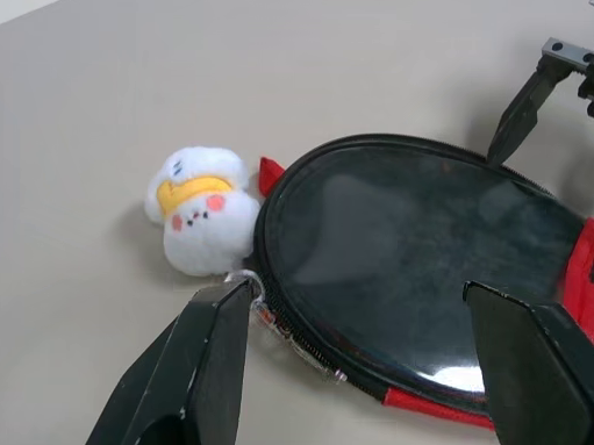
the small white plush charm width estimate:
0.041 meters
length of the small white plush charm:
0.062 meters
